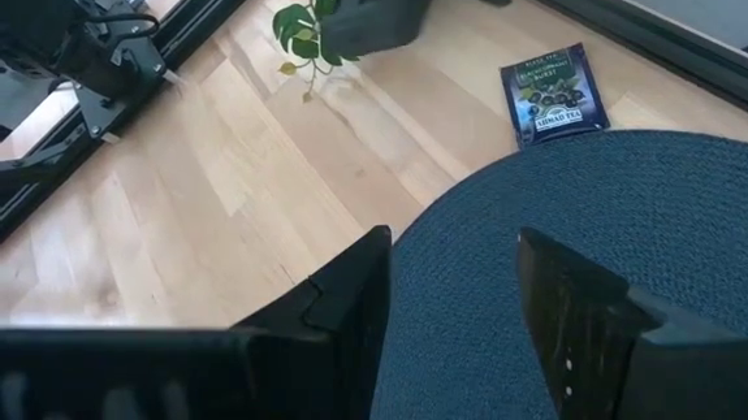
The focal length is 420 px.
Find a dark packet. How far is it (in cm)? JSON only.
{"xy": [556, 108], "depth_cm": 31.1}
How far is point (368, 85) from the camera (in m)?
0.394
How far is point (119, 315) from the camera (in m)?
0.410
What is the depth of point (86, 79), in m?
0.478
